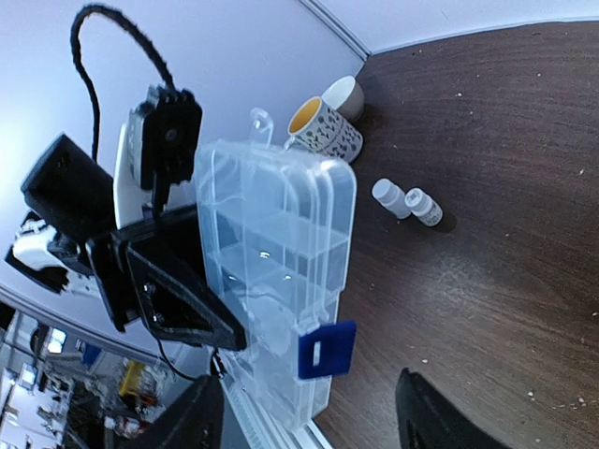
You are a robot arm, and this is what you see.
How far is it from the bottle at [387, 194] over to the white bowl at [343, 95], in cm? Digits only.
32.4
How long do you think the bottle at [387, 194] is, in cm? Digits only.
6.4
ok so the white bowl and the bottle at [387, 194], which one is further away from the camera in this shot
white bowl
